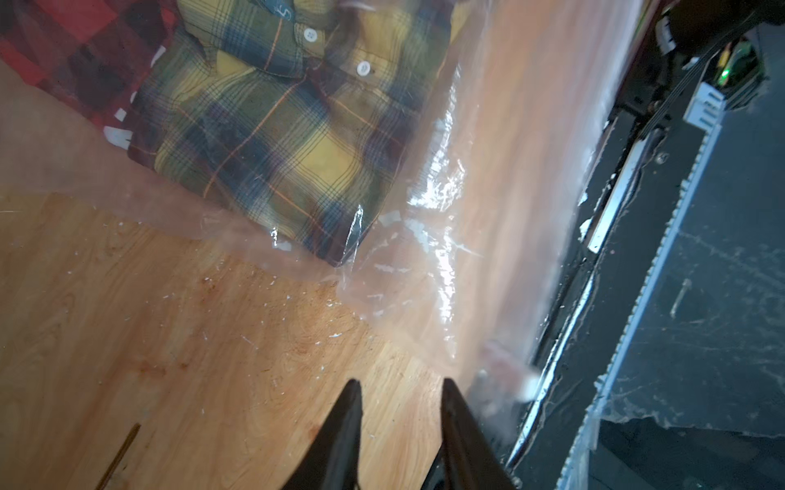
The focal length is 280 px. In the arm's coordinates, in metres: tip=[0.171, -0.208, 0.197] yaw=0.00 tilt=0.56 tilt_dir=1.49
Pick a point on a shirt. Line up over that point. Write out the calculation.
Shirt: pixel (279, 104)
Spot straight below the gripper: (388, 308)
Gap right in the image ≈ -0.100 m
Gap up in the image ≈ 0.180 m
Image right, in the arm's axes = (cos(yaw), sin(yaw)) = (cos(0.00), sin(0.00)) = (1.000, 0.000)
Image up, in the arm's axes = (-sin(yaw), cos(yaw)) = (0.000, 1.000)
Move = gap right × image right + gap up × image up = -0.100 × (1.000, 0.000) + 0.180 × (0.000, 1.000) = (-0.100, 0.180) m
Target = tip + move = (0.171, -0.208) + (-0.100, 0.180) = (0.071, -0.028) m
Distance to move = √((-0.100)² + 0.180²) = 0.206 m
Lined up before the move (within 0.02 m)? 0.206 ≥ 0.02, so no
